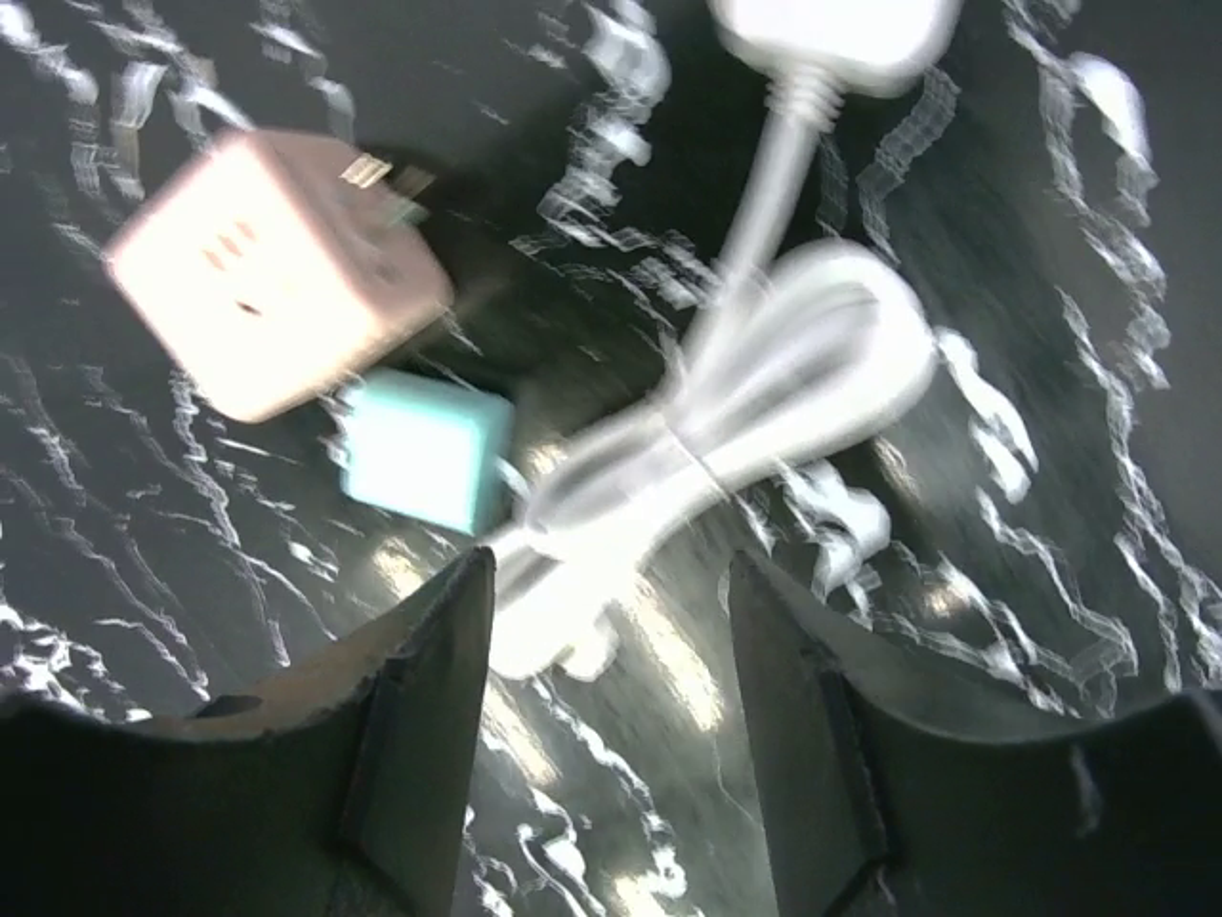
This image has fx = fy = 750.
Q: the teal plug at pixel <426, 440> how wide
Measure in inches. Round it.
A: About 2 in.
